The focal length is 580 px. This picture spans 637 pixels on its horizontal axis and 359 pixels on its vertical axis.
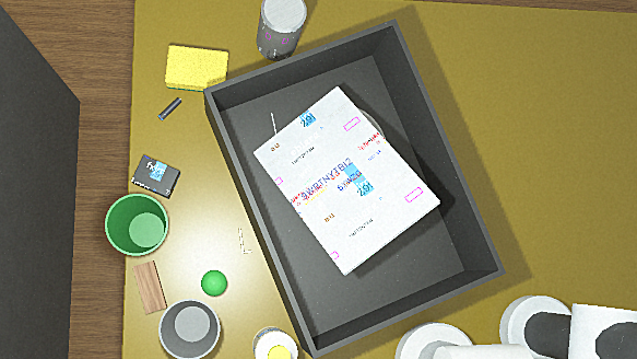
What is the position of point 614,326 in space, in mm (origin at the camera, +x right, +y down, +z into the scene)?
(364, 182, 733)

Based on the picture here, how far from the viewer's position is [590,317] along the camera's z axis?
756 mm

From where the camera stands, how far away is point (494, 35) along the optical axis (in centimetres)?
102.6

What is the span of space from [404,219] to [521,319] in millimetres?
282

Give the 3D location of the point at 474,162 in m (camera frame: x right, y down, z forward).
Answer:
(0.257, -0.027, 0.984)

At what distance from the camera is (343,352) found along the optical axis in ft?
2.95

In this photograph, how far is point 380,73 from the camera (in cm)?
97.5

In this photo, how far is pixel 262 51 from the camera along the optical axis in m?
0.93

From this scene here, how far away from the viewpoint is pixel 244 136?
0.92 m

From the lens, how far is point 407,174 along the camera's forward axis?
823 millimetres

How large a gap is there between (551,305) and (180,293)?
1.905 ft

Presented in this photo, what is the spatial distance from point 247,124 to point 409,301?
372 millimetres

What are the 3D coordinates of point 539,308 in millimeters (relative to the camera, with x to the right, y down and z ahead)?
(345, 202, 926)

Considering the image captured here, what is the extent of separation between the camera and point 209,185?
0.90m

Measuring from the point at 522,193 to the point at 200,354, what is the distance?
0.58 meters

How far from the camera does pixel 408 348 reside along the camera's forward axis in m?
0.88
